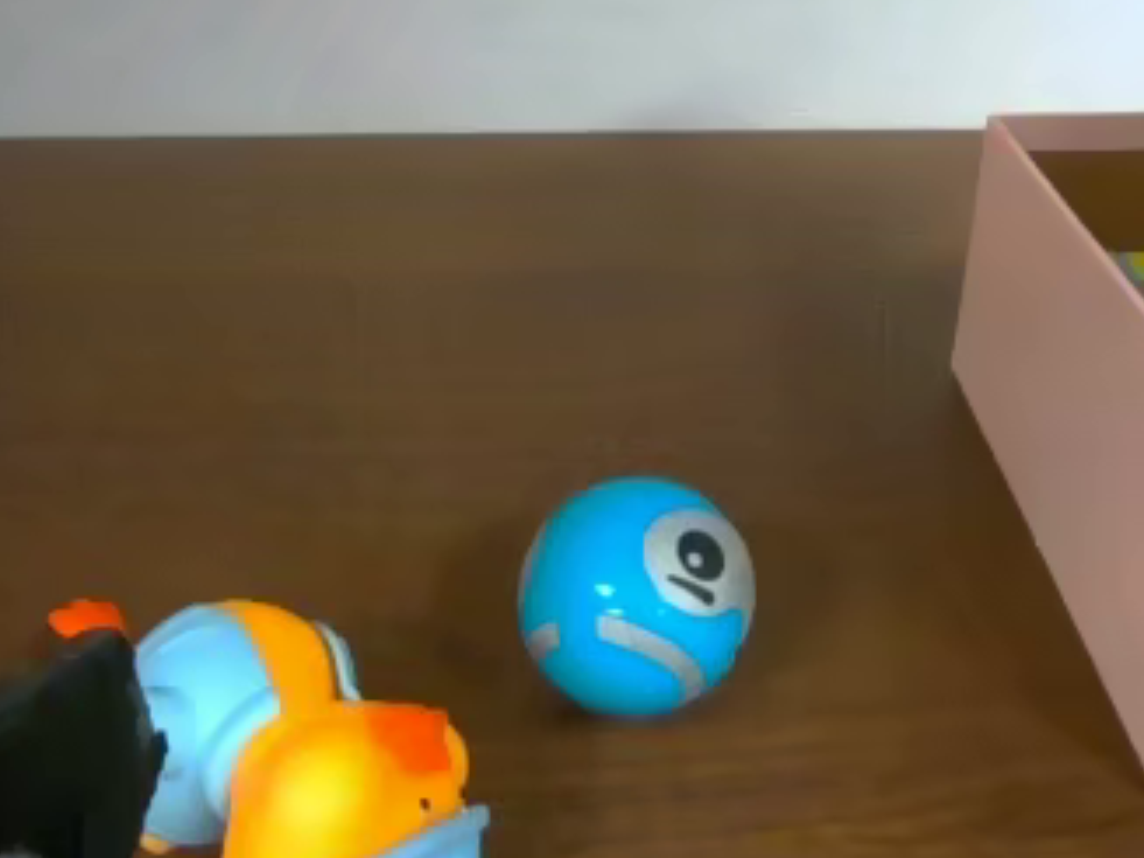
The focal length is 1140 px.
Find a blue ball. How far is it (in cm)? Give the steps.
Pixel: (641, 597)
Endpoints: (636, 478), (636, 716)
Size in the image = 716 − 478 = 238 px
True size ≈ 5.5 cm
Depth = focal length × true size / size in the image = 1140 × 5.5 / 238 = 26.3 cm
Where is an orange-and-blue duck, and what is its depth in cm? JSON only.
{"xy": [299, 754], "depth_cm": 22.0}
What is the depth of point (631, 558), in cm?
26.2
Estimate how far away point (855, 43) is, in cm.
60.3
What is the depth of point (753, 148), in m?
0.603
